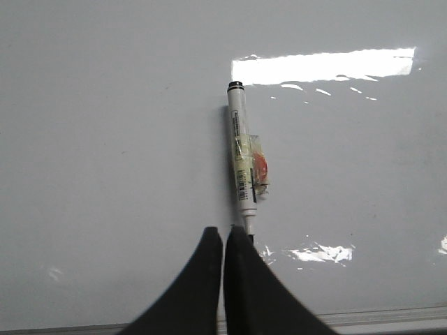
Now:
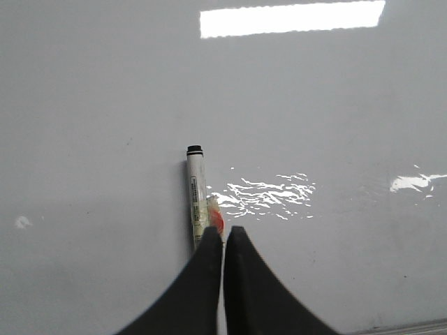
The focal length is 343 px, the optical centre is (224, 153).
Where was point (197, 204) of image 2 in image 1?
[239, 137]
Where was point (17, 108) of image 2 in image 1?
[62, 51]
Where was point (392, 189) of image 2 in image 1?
out of view
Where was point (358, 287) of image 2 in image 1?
[433, 250]
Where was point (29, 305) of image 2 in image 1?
[51, 243]
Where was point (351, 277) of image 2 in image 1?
[423, 237]
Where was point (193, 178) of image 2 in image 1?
[234, 112]
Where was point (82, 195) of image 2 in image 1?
[117, 132]
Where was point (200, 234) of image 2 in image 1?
[242, 170]
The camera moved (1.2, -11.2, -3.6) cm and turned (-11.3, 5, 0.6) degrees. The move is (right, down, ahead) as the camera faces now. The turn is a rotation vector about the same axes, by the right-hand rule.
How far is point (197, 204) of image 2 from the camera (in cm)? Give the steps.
In image 1: (239, 137)
Lens distortion: small
Without the rotation = (239, 137) rotated by (11.3, -5, -0.6) degrees = (208, 68)
Parallax in y = 68 - 204 = -136 px
Pixels from centre = 68 - 153 = -85 px
Depth = (focal length * move down - pixels from centre * move ahead) / parallax = (343 * (-11.2) - (-85) * (-3.6)) / (-136) = (-3841.6 - 306) / (-136) = -4147.6 / (-136) = 30.5 cm
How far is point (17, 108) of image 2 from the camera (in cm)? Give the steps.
In image 1: (62, 51)
Lens distortion: small
Without the rotation = (62, 51) rotated by (11.3, -5, -0.6) degrees = (6, -34)
Parallax in y = -34 - 108 = -142 px
Pixels from centre = -34 - 153 = -187 px
Depth = (focal length * move down - pixels from centre * move ahead) / parallax = (343 * (-11.2) - (-187) * (-3.6)) / (-142) = (-3841.6 - 673.2) / (-142) = -4514.8 / (-142) = 31.8 cm
